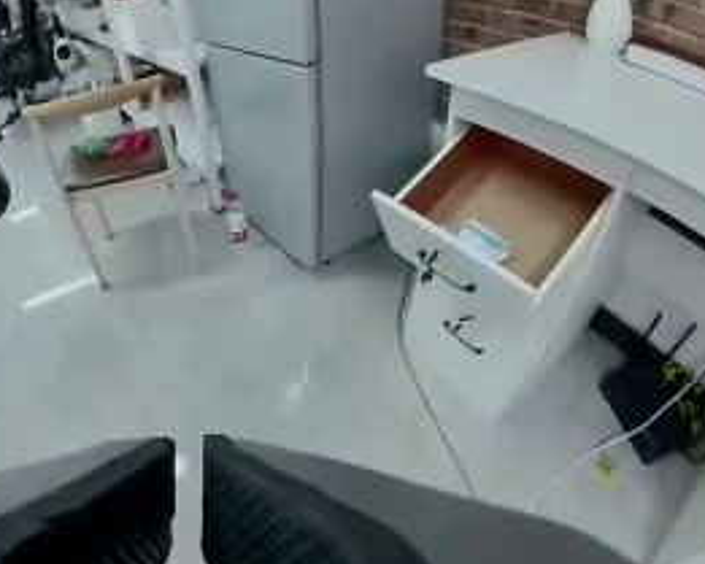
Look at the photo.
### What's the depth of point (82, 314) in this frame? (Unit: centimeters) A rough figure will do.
The depth is 123 cm.

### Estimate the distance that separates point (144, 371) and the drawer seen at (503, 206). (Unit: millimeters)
That's roughly 1048 mm.

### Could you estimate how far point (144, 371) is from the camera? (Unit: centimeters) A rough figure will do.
Around 113 cm.

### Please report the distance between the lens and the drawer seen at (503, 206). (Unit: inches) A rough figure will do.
Somewhere near 34 in.

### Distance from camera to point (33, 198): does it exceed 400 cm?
no

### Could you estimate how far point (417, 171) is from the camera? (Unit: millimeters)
1612 mm, roughly.

